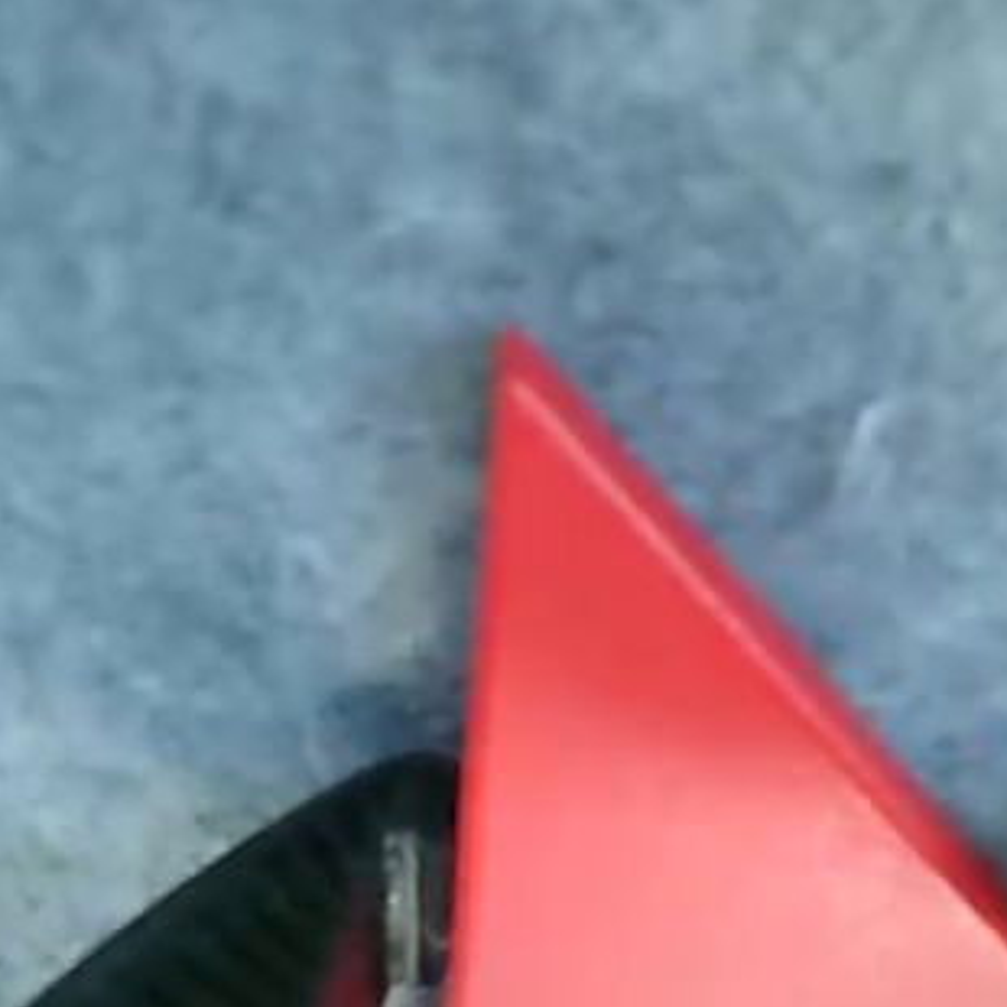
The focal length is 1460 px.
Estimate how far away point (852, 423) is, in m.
0.103
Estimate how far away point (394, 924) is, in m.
0.109
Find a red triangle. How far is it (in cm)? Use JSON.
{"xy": [735, 950], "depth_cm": 11.1}
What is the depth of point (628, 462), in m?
0.100
